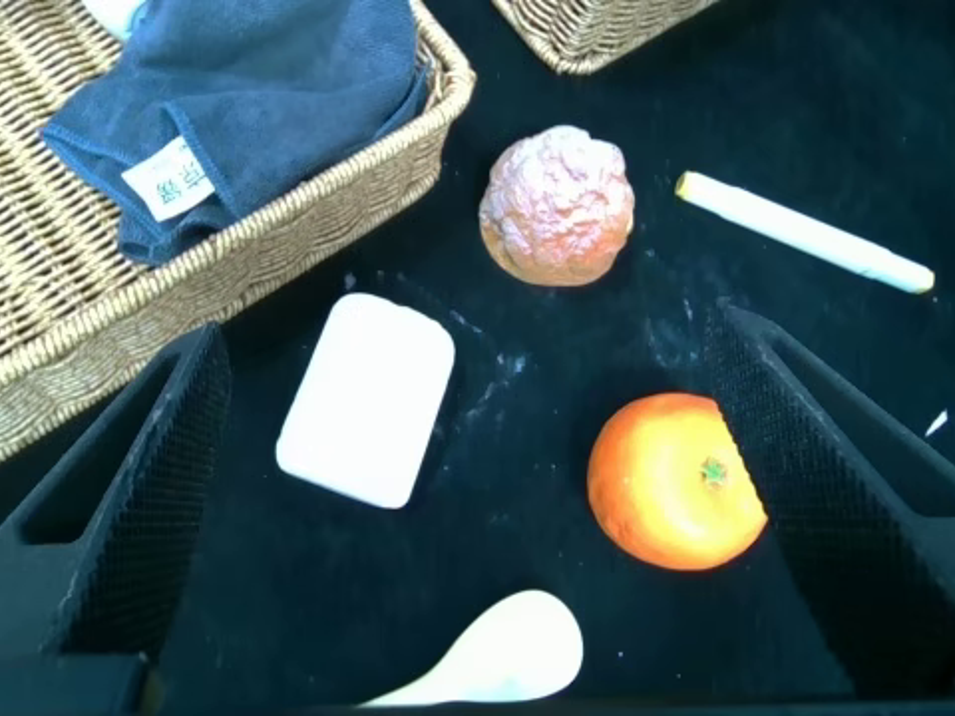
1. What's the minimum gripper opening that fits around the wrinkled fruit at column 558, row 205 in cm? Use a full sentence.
A grasp on the wrinkled fruit at column 558, row 205 requires a jaw opening of about 7.1 cm.
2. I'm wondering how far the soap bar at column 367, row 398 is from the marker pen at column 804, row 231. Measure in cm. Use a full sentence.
The actual distance between the marker pen at column 804, row 231 and the soap bar at column 367, row 398 is close to 26.3 cm.
